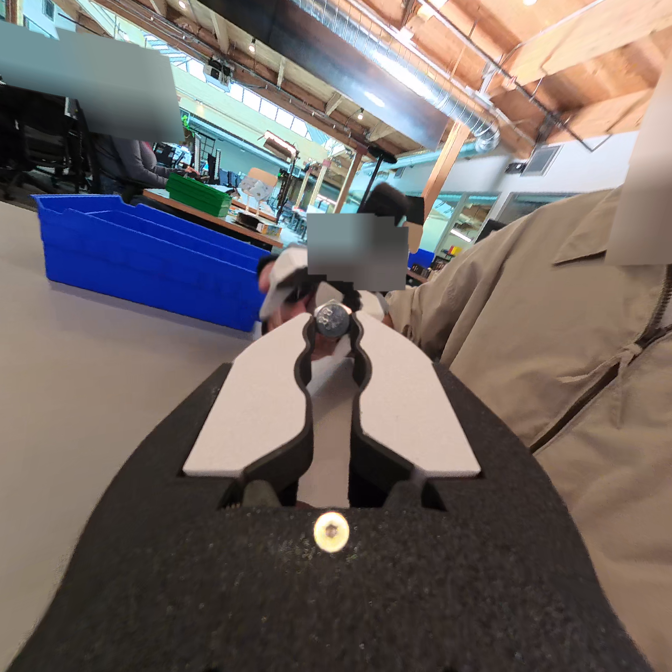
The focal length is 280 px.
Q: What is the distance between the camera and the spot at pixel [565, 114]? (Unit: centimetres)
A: 361.5 cm
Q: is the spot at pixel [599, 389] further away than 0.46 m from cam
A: no
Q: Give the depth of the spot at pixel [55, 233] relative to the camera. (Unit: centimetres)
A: 34.2 cm
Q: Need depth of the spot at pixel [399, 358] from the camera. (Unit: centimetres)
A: 9.7 cm
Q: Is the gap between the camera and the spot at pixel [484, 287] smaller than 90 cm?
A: yes
